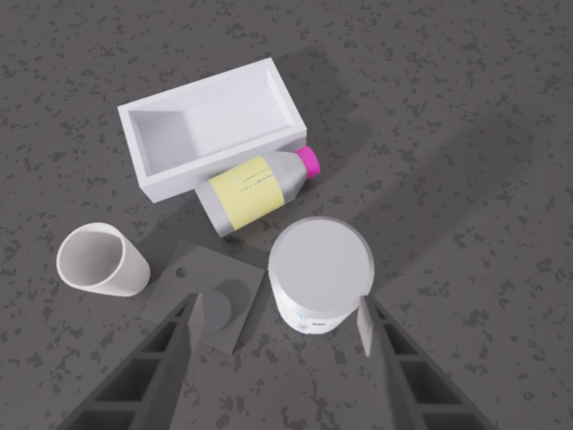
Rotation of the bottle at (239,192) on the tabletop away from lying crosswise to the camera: 29°
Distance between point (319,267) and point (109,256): 0.217 m
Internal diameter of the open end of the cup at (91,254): 0.049 m
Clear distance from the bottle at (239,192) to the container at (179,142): 0.008 m
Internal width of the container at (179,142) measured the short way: 0.083 m
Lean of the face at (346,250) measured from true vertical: 90°
